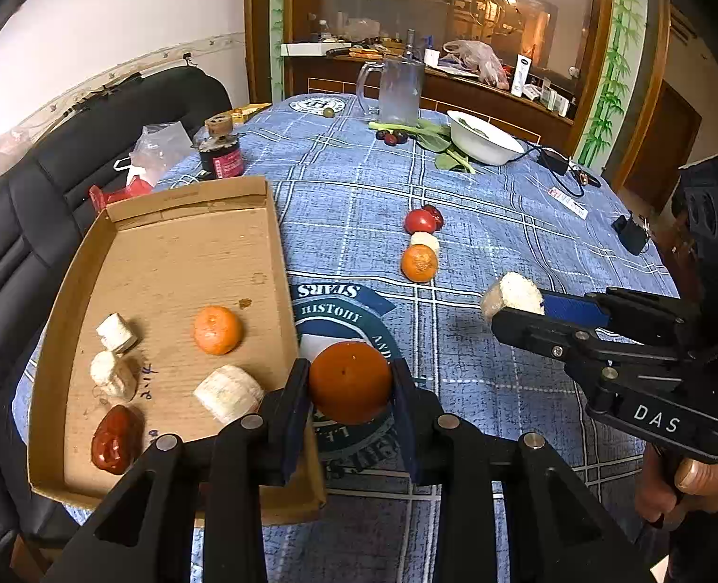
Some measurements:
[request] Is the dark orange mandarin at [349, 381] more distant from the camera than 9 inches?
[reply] No.
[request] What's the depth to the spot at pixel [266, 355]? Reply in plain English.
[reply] In this image, the depth of the spot at pixel [266, 355] is roughly 7.6 inches.
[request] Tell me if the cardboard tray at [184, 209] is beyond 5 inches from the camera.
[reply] Yes.
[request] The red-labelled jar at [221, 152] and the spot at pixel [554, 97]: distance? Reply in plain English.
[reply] Measured in 3D, the distance from the red-labelled jar at [221, 152] to the spot at pixel [554, 97] is 40.7 inches.
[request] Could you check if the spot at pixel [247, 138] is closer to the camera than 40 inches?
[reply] Yes.
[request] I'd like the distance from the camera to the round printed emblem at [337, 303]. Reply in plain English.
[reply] The range from the camera to the round printed emblem at [337, 303] is 9.1 inches.
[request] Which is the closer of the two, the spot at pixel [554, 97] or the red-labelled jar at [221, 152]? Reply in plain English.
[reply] For the spot at pixel [554, 97] versus the red-labelled jar at [221, 152], closer to the camera is the red-labelled jar at [221, 152].
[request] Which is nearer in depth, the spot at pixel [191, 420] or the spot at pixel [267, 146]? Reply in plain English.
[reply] Comparing how far the spot at pixel [191, 420] and the spot at pixel [267, 146] are from the camera, the nearer is the spot at pixel [191, 420].
